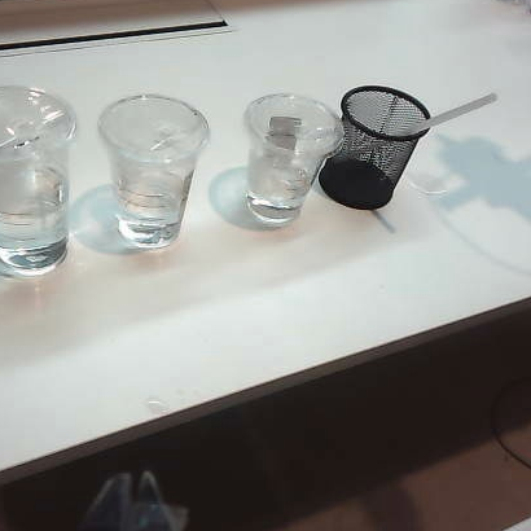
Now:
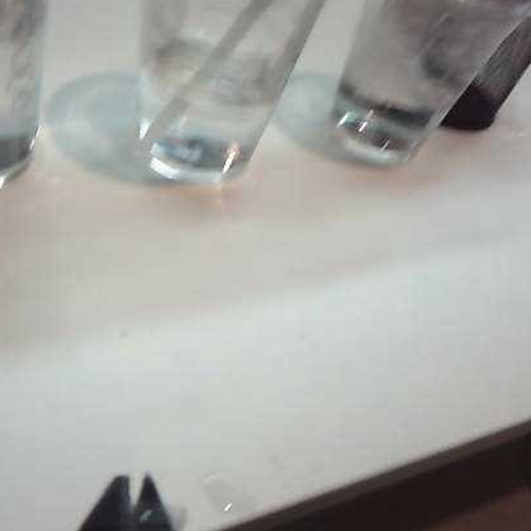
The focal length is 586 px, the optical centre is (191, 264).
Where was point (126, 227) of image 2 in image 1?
[117, 284]
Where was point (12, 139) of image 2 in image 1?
[57, 245]
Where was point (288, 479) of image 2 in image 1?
[188, 400]
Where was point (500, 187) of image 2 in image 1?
[344, 235]
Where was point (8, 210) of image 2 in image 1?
[58, 281]
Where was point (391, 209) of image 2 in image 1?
[269, 258]
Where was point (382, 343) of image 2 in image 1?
[247, 335]
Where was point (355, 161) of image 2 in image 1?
[253, 228]
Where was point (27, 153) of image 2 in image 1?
[65, 249]
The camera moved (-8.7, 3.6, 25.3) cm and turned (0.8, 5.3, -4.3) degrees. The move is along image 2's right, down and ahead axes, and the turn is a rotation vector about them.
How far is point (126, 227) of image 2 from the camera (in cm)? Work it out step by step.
Same point in image 1: (117, 284)
Lens distortion: small
Without the rotation = (117, 284) rotated by (-0.8, -5.3, 4.3) degrees = (59, 285)
Shift in x = 59 - 126 = -67 px
Pixels from centre = 59 - 191 = -132 px
Depth = (focal length * move right - pixels from centre * move ahead) / shift = (586 * (-8.7) - (-132) * 25.3) / (-67) = (-5098.2 - (-3339.6)) / (-67) = -1758.6 / (-67) = 26.2 cm
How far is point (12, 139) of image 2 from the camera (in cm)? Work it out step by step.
Same point in image 1: (57, 245)
Lens distortion: small
Without the rotation = (57, 245) rotated by (-0.8, -5.3, 4.3) degrees = (0, 240)
Shift in y = 240 - 139 = 101 px
Pixels from centre = 240 - 264 = -24 px
Depth = (focal length * move down - pixels from centre * move ahead) / shift = (586 * 3.6 - (-24) * 25.3) / 101 = (2109.6 - (-607.2)) / 101 = 2716.8 / 101 = 26.9 cm
